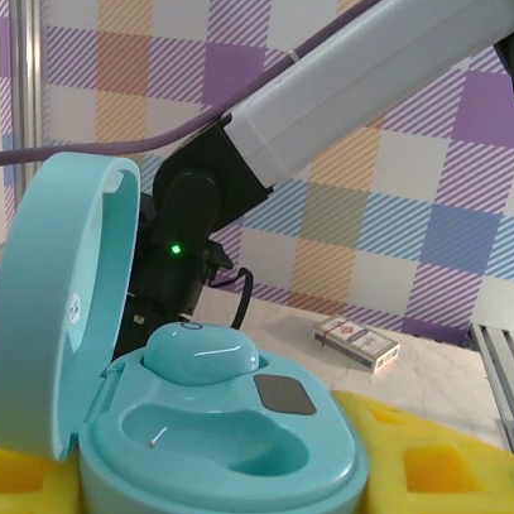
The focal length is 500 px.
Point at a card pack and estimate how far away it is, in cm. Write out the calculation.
Pixel: (356, 340)
Edge pixels: (324, 323), (390, 361)
Size in pixels = √((390 - 324)² + (361 - 323)²) = 76 px
Physical size ≈ 8.9 cm
Distance from the camera = focal length × physical size / size in pixels = 500 × 8.9 / 76 = 58.6 cm
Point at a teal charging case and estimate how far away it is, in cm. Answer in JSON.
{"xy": [222, 435], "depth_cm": 7.0}
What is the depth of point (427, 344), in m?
0.640
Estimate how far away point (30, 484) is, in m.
0.065
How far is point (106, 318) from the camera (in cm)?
9.7
